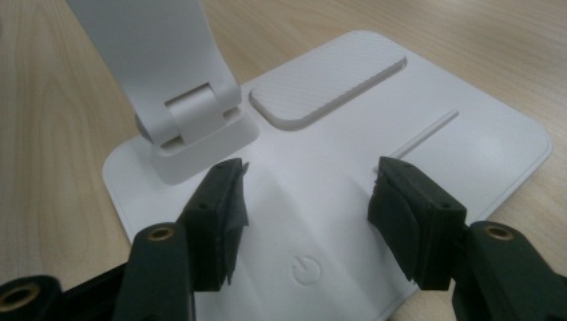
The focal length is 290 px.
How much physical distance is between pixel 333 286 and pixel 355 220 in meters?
0.025

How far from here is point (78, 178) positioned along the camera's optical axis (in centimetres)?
14.8

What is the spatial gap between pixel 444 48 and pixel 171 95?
0.593 ft

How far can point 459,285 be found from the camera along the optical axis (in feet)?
0.216

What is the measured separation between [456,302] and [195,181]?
96mm

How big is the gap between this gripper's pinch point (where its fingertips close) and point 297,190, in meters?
0.005

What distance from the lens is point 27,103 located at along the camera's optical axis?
0.189m

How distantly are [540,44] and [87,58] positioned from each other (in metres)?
0.319

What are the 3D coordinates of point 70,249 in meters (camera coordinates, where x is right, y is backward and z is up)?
(-0.091, -0.124, -0.038)

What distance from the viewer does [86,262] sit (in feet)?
0.393

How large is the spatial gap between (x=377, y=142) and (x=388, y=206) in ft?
0.164

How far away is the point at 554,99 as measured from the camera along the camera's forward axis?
158 mm

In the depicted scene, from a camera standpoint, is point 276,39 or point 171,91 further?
point 276,39

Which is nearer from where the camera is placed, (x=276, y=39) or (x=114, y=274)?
(x=114, y=274)

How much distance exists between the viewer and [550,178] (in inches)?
5.01

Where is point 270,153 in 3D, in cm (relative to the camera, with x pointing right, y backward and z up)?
(-0.5, -12.6, 0.4)

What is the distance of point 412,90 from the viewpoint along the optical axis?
14.4 cm

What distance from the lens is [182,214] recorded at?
2.66 inches

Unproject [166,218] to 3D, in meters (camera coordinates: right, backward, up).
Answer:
(-0.043, -0.107, -0.021)

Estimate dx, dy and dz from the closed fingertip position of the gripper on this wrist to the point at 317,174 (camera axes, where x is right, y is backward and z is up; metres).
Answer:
(0.005, -0.006, 0.003)

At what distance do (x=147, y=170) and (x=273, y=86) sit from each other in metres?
0.071

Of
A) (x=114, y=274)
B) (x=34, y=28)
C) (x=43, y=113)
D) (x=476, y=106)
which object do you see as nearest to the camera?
(x=114, y=274)

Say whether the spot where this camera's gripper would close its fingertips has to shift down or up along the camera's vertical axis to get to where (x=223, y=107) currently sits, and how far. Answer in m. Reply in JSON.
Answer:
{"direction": "up", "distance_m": 0.030}

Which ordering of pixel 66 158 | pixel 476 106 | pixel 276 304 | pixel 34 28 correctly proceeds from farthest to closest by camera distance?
pixel 34 28, pixel 66 158, pixel 476 106, pixel 276 304

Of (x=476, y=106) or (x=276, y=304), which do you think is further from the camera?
(x=476, y=106)

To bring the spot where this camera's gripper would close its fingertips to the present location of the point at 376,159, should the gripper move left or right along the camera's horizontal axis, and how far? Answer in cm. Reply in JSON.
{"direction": "right", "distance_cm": 3.0}

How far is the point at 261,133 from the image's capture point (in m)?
0.133
